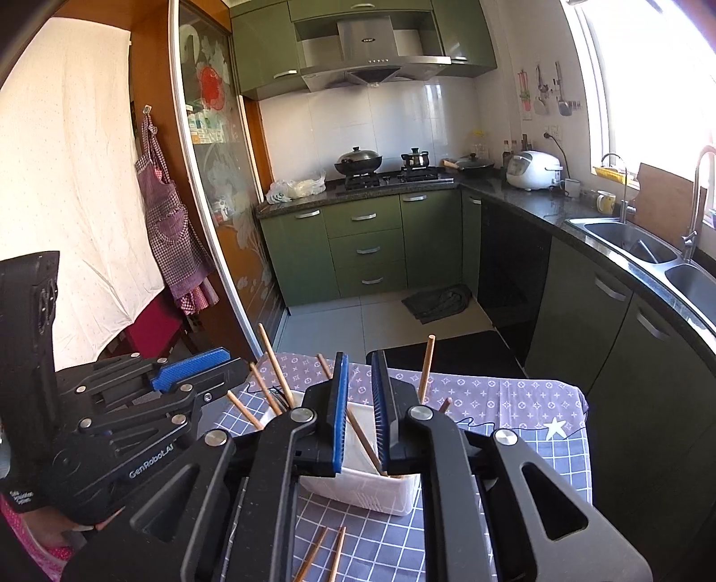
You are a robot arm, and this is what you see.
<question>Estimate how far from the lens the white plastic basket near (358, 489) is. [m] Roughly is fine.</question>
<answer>0.2 m</answer>
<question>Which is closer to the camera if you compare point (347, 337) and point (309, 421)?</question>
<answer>point (309, 421)</answer>
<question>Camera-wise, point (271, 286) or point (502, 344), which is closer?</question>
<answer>point (502, 344)</answer>
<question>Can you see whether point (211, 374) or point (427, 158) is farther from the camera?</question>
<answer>point (427, 158)</answer>
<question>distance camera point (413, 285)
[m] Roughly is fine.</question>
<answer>1.9 m</answer>
